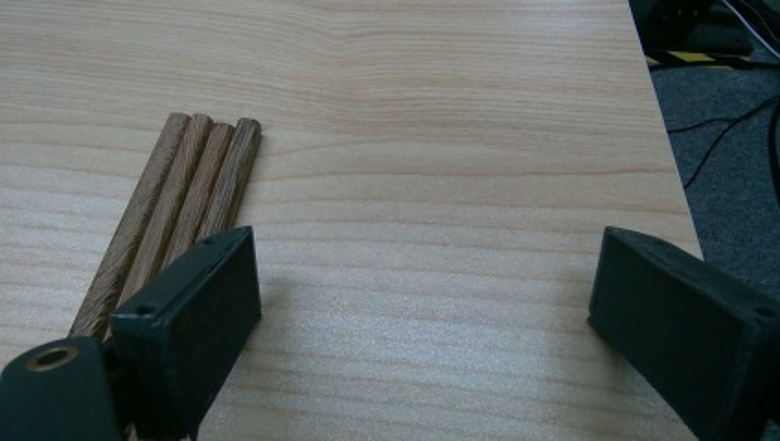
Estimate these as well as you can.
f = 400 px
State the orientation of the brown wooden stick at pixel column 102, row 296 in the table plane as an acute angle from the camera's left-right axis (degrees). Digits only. 84
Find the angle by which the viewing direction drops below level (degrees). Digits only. 62
